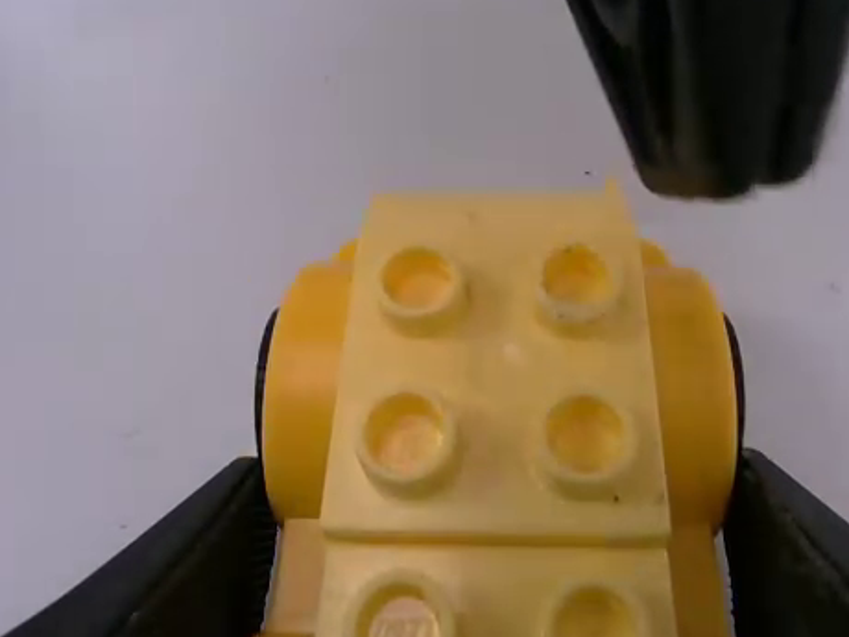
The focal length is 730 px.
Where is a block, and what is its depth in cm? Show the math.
Pixel: (497, 418)
Endpoints: (340, 367), (652, 367)
Size in pixels = 652 - 340 = 312 px
Actual size ~ 3.1 cm
Depth = focal length * actual size / size in pixels = 730 * 3.1 / 312 = 7.3 cm
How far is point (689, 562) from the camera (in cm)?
7.7
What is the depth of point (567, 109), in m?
0.149
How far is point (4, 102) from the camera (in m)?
0.153
